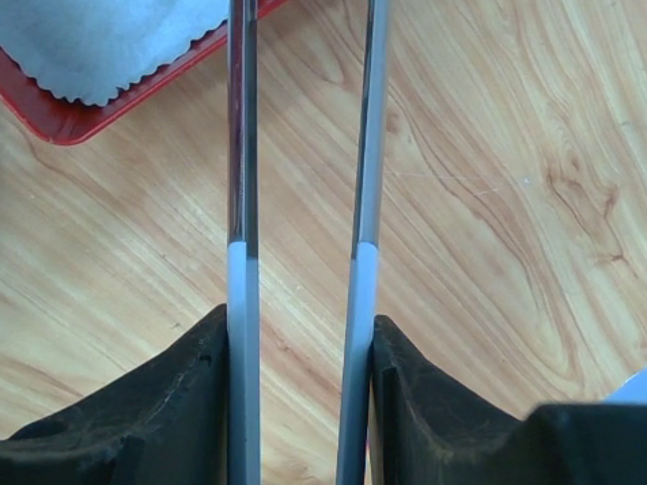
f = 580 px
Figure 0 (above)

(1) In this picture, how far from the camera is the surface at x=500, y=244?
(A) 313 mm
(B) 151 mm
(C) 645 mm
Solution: A
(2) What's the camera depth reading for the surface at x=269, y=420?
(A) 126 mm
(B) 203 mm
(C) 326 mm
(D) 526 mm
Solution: C
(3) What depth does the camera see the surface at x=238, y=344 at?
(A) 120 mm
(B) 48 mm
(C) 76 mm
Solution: A
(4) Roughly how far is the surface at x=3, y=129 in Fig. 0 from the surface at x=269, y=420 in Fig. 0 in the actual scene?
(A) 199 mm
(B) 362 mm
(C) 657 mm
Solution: A
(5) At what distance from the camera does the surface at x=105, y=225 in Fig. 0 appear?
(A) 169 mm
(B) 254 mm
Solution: B
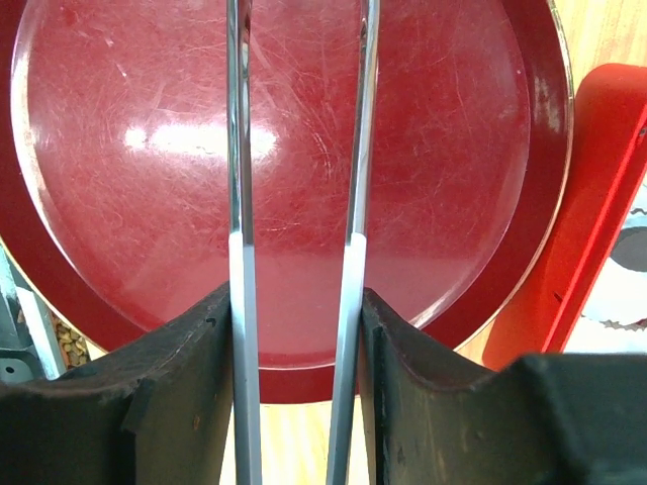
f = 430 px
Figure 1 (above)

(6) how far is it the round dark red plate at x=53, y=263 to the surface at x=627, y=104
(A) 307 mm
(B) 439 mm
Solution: A
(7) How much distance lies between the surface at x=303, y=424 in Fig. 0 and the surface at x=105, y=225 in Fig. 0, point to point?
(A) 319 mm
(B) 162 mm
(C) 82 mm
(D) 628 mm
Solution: B
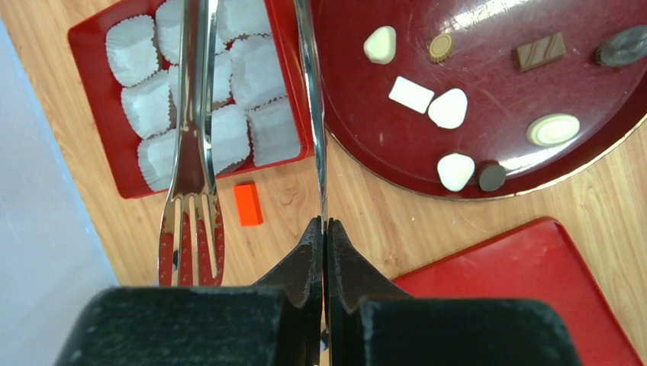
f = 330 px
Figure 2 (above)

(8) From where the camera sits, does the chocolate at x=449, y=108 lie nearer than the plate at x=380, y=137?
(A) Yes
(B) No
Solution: A
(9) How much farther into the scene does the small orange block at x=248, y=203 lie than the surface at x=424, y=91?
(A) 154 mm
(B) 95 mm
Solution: B
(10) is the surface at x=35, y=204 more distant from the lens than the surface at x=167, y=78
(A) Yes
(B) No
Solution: A
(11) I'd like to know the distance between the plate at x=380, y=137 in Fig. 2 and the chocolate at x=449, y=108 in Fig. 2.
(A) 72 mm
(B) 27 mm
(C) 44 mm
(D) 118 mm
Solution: A
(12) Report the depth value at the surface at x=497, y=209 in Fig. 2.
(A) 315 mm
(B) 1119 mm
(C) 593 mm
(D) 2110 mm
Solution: A
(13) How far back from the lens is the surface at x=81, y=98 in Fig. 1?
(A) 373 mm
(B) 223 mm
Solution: B
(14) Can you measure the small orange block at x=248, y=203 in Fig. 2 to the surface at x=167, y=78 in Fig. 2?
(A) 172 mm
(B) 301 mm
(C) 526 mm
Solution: A
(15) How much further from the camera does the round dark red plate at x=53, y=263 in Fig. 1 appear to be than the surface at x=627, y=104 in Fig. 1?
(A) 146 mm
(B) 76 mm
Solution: B
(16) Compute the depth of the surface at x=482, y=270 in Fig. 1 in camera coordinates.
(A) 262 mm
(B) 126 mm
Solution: A
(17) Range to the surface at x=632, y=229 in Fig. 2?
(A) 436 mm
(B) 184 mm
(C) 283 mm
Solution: C
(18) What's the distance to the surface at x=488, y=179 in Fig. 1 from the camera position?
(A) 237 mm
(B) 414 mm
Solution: A
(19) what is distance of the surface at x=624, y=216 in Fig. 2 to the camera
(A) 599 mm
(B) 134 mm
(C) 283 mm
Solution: C
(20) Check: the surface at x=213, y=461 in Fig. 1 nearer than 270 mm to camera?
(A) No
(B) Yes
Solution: B
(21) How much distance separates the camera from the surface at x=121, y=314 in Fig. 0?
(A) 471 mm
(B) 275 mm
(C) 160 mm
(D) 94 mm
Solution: B
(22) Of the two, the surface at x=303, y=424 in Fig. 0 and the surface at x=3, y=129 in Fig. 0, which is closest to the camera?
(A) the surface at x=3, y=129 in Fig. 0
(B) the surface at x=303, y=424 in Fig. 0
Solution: A
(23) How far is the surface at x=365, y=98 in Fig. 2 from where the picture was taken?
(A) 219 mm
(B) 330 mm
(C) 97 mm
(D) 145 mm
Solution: B
